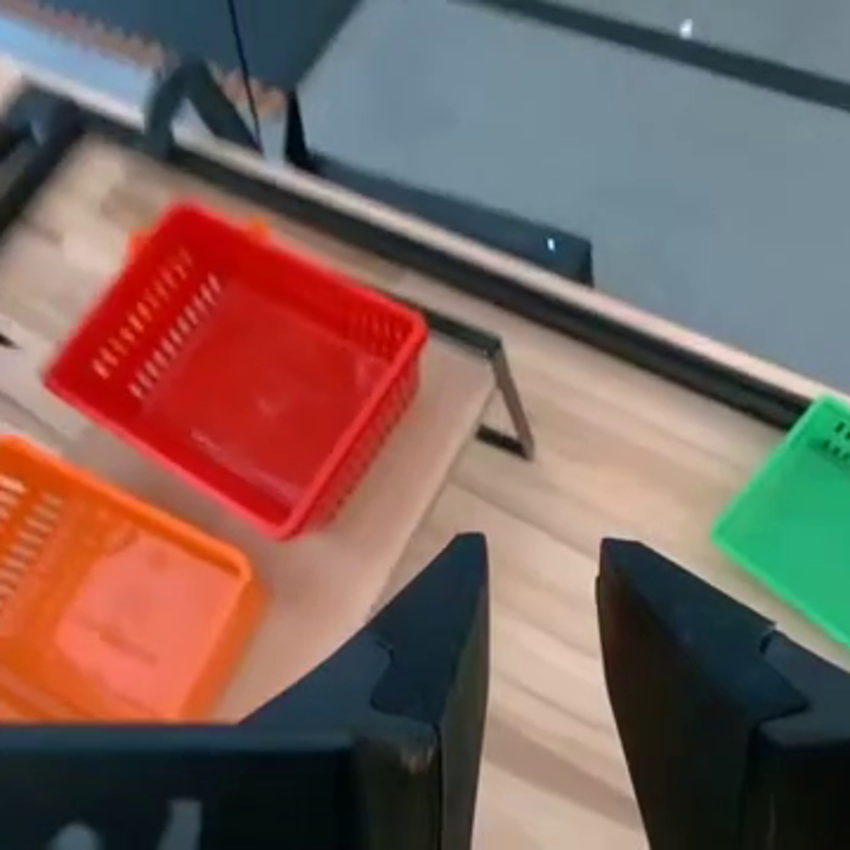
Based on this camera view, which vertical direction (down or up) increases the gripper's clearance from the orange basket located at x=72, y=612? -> Up.
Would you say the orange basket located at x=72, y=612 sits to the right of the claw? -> No.
